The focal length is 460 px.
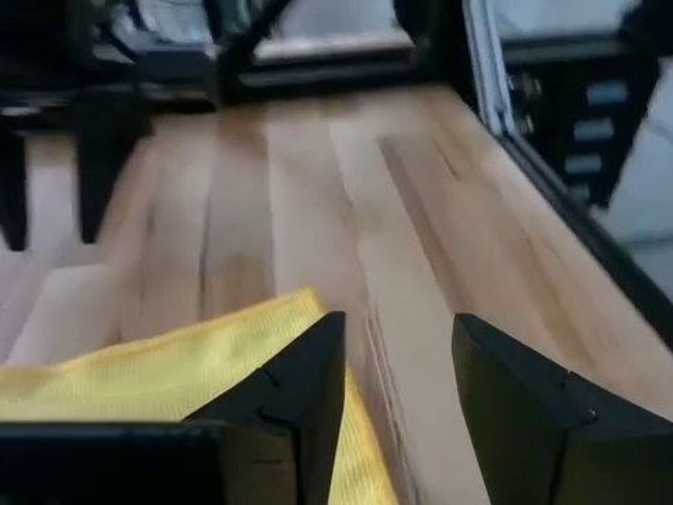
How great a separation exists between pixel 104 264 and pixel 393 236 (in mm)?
177

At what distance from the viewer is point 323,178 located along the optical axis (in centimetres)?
33.7

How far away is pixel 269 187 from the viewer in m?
0.33

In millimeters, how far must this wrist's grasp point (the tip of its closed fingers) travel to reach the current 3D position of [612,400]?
51

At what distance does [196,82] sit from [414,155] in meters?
0.17

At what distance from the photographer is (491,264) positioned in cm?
25.6

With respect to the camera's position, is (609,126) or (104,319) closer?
(104,319)

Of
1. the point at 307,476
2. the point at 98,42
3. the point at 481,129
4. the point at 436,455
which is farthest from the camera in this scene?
the point at 481,129

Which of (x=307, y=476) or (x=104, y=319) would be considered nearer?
(x=307, y=476)

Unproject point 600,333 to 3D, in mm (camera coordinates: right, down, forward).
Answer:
(131, 40, 215)

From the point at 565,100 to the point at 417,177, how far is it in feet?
0.79

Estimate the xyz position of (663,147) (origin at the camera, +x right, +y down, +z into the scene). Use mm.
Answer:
(1291, -413, 1695)

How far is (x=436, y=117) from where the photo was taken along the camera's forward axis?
39.9 cm

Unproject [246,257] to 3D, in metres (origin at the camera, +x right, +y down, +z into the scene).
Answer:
(-0.054, 0.003, 0.279)

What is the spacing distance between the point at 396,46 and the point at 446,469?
1.285 ft

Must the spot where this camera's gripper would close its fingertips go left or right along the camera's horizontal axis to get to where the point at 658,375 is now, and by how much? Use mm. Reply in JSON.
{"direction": "right", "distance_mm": 129}

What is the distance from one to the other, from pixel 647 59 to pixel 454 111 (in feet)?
0.73

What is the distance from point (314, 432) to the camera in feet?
0.22

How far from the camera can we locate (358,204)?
1.016ft

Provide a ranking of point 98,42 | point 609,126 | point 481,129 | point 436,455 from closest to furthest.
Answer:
point 436,455
point 98,42
point 481,129
point 609,126

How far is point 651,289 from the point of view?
231 mm

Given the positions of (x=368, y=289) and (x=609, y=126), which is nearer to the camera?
(x=368, y=289)

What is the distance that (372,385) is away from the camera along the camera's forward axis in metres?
0.21

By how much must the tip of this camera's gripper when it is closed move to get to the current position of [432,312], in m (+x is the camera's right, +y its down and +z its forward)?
(0.033, 0.011, 0.126)

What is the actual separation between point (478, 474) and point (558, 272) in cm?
12.7

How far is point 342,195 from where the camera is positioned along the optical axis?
31.8cm

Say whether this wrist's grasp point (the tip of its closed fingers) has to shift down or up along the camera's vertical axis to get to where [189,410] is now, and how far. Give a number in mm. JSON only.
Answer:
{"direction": "down", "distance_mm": 48}
